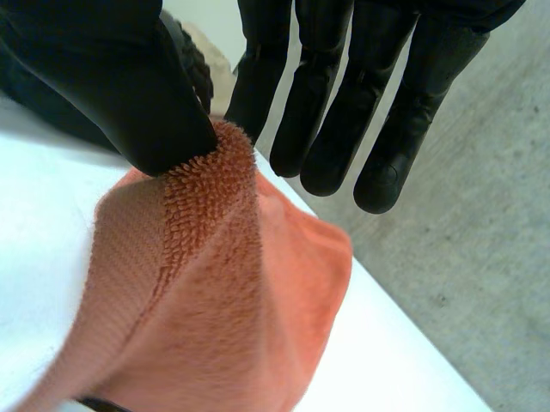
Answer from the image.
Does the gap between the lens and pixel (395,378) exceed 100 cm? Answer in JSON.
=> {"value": false}
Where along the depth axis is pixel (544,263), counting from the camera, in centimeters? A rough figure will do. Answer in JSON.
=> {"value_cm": 56}
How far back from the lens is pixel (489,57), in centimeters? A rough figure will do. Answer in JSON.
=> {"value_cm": 61}
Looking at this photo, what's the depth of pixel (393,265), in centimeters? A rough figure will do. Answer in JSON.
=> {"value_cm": 71}
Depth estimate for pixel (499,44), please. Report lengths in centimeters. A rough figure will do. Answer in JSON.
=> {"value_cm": 60}
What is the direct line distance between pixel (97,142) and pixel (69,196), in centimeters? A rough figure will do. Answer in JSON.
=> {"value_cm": 12}
